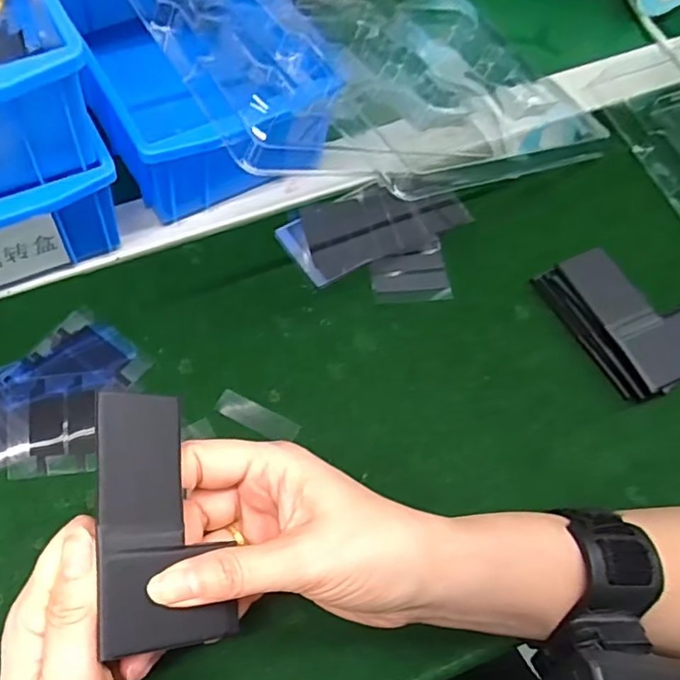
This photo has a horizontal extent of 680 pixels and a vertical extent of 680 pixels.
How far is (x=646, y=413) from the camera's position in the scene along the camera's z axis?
37.5 cm

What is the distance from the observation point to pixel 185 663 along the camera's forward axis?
0.818ft

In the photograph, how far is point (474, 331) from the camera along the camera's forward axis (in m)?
0.385

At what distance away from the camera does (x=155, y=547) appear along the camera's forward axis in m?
0.193

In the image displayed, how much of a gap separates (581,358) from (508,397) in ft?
0.205

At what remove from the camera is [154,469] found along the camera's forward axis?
7.83 inches

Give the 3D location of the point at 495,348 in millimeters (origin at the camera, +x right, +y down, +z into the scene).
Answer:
(91, 11, 376)

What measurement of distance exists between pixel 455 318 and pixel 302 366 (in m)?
0.106

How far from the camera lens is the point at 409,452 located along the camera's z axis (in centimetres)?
33.5

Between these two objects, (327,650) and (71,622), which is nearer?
(71,622)

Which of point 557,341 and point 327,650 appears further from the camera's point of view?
point 557,341

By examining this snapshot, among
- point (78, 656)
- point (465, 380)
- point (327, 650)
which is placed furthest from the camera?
point (465, 380)

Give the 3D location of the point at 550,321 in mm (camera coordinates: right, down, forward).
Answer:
(129, -4, 399)

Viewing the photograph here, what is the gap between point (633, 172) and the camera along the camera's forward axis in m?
0.494

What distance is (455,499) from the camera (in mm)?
329

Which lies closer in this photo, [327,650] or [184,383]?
[327,650]

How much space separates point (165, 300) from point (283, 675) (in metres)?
0.233

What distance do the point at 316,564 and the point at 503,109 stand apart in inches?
15.00

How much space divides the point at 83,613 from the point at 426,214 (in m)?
0.339

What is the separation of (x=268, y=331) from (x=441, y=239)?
135 millimetres

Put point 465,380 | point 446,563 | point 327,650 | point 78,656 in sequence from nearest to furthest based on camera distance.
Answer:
1. point 78,656
2. point 446,563
3. point 327,650
4. point 465,380

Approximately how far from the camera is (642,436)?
0.368 meters

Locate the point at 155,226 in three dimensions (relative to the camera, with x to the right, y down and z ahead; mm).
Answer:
(-124, -70, 387)
